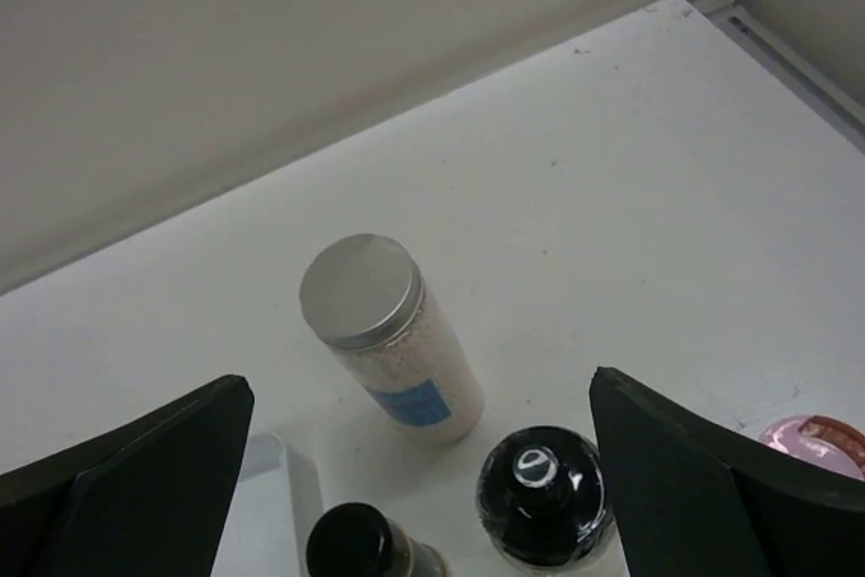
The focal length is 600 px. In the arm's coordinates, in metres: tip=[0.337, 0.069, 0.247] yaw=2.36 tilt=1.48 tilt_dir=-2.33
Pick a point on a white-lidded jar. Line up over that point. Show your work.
White-lidded jar: at (370, 306)
Going straight down, the gripper lands at: (510, 510)
Offset right in the picture ≈ -0.049 m
Offset up in the picture ≈ 0.085 m
Picture right, in the arm's axes = (cos(yaw), sin(yaw)) = (cos(2.36), sin(2.36)) = (-0.710, 0.704)
Picture up, in the arm's axes = (-sin(yaw), cos(yaw)) = (-0.704, -0.710)
Move = offset right × picture right + offset up × picture up = -0.049 × (-0.710, 0.704) + 0.085 × (-0.704, -0.710) = (-0.025, -0.095) m
Target = tip + move = (0.337, 0.069) + (-0.025, -0.095) = (0.312, -0.026) m
Length of the move = √((-0.025)² + (-0.095)²) = 0.098 m
Lined up before the move (within 0.02 m)? 0.098 ≥ 0.02, so no
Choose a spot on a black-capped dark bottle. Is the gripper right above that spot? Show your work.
Black-capped dark bottle: at (543, 503)
Going straight down, the gripper lands at: (510, 510)
Offset right in the picture ≈ 0.015 m
Offset up in the picture ≈ -0.001 m
Picture right, in the arm's axes = (cos(yaw), sin(yaw)) = (cos(2.36), sin(2.36)) = (-0.710, 0.704)
Picture up, in the arm's axes = (-sin(yaw), cos(yaw)) = (-0.704, -0.710)
Move = offset right × picture right + offset up × picture up = 0.015 × (-0.710, 0.704) + (-0.001) × (-0.704, -0.710) = (-0.010, 0.011) m
Target = tip + move = (0.337, 0.069) + (-0.010, 0.011) = (0.327, 0.080) m
Length of the move = √((-0.010)² + 0.011²) = 0.015 m
Lined up (within 0.02 m)? 0.015 < 0.02, so yes
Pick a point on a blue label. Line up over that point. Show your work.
Blue label: at (414, 408)
Going straight down, the gripper lands at: (510, 510)
Offset right in the picture ≈ -0.058 m
Offset up in the picture ≈ 0.074 m
Picture right, in the arm's axes = (cos(yaw), sin(yaw)) = (cos(2.36), sin(2.36)) = (-0.710, 0.704)
Picture up, in the arm's axes = (-sin(yaw), cos(yaw)) = (-0.704, -0.710)
Move = offset right × picture right + offset up × picture up = -0.058 × (-0.710, 0.704) + 0.074 × (-0.704, -0.710) = (-0.011, -0.093) m
Target = tip + move = (0.337, 0.069) + (-0.011, -0.093) = (0.326, -0.024) m
Length of the move = √((-0.011)² + (-0.093)²) = 0.094 m
Lined up before the move (within 0.02 m)? 0.094 ≥ 0.02, so no
